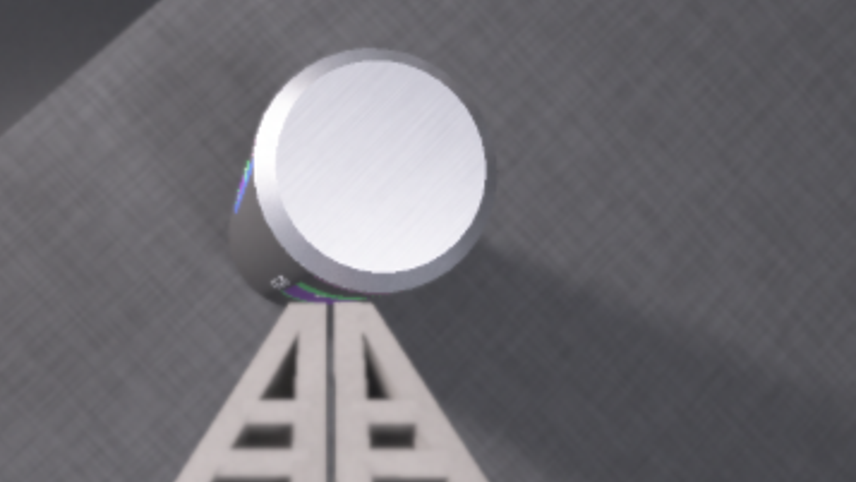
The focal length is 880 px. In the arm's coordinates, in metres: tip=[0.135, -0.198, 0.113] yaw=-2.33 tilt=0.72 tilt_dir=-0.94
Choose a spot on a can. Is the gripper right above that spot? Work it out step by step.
Can: pixel (363, 181)
Where the gripper would land if lowered straight down: (240, 343)
Offset right in the picture ≈ 0.018 m
Offset up in the picture ≈ 0.035 m
Picture right, in the arm's axes = (cos(yaw), sin(yaw)) = (cos(-2.33), sin(-2.33)) = (-0.688, -0.725)
Picture up, in the arm's axes = (-sin(yaw), cos(yaw)) = (0.725, -0.688)
Move = offset right × picture right + offset up × picture up = 0.018 × (-0.688, -0.725) + 0.035 × (0.725, -0.688) = (0.013, -0.037) m
New position = tip + move = (0.135, -0.198) + (0.013, -0.037) = (0.148, -0.235) m
Distance to move = √(0.013² + (-0.037)²) = 0.039 m
Lined up (within 0.02 m)? 0.039 ≥ 0.02, so no
